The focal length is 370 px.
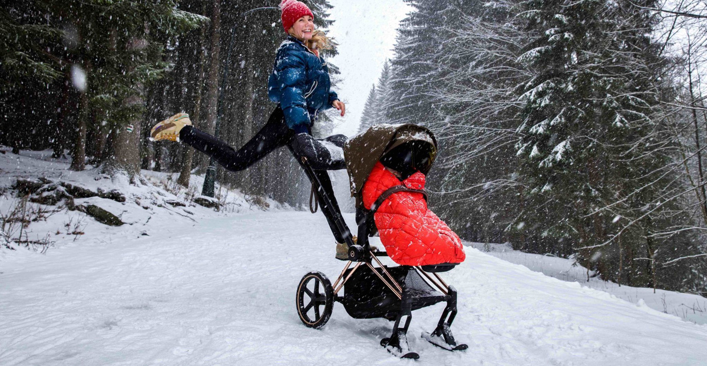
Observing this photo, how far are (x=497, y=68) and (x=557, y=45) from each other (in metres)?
2.48

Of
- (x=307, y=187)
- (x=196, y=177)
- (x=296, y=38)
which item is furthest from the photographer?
(x=307, y=187)

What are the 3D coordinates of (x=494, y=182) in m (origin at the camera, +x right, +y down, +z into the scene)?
(4.99, -0.02, 13.19)

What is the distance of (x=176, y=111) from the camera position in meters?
20.3

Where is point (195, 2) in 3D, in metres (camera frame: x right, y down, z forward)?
(-6.78, -7.73, 15.99)

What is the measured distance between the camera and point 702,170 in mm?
6766

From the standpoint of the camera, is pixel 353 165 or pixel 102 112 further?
pixel 102 112

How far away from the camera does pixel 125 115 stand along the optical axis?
7277 millimetres

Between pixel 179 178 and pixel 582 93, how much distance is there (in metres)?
14.0

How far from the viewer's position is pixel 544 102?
1038cm

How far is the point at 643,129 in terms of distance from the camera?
873cm

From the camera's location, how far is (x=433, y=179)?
853 inches

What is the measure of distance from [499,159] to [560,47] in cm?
539

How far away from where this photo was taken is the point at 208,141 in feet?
11.1

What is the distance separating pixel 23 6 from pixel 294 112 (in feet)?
26.9

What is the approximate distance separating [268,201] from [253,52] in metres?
9.31

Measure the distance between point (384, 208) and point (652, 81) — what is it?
22.9 feet

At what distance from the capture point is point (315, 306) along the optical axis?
2.58 m

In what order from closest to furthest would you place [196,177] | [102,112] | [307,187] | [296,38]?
[296,38], [102,112], [196,177], [307,187]

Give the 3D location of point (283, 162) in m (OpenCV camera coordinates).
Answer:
(-6.40, -1.84, 34.22)

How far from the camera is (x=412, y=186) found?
2443 millimetres

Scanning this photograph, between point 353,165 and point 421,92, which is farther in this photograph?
point 421,92

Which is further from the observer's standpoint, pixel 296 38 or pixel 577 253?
pixel 577 253
